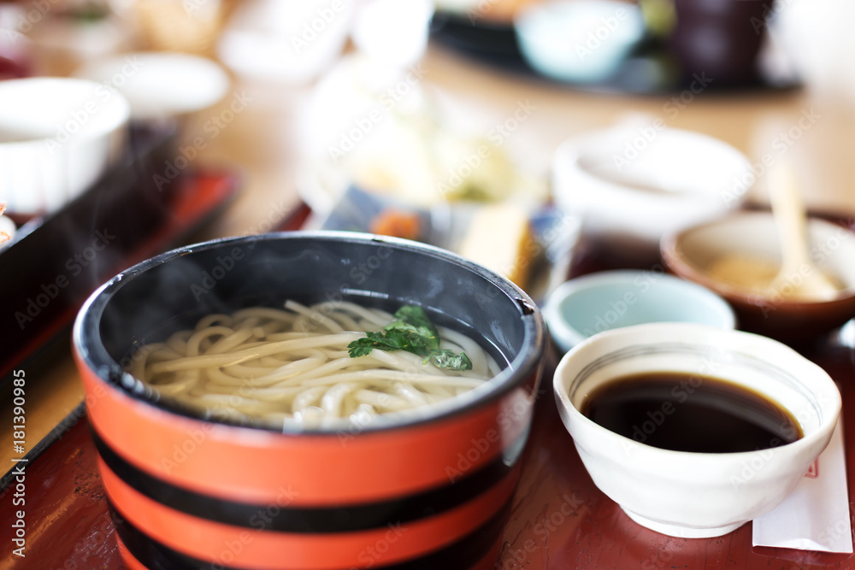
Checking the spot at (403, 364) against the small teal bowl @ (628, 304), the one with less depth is the spot at (403, 364).
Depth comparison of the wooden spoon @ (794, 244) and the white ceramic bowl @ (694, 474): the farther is the wooden spoon.
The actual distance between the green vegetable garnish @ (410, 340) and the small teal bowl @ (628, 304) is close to 6.7 in.
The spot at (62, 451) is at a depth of 16.7 in.
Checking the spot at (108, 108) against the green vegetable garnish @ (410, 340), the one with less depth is the green vegetable garnish @ (410, 340).
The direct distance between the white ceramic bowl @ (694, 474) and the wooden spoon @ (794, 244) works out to 8.6 in.
